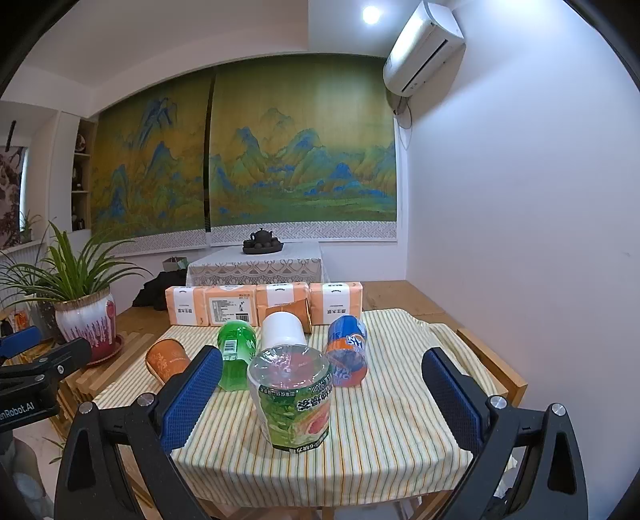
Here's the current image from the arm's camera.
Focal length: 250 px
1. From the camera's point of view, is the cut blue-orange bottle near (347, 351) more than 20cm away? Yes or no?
yes
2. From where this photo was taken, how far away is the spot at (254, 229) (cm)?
182.5cm
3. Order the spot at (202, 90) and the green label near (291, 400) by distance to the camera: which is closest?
the green label near (291, 400)
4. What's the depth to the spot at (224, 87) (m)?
1.486m
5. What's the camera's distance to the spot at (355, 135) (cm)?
166.4cm
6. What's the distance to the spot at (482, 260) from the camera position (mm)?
975mm
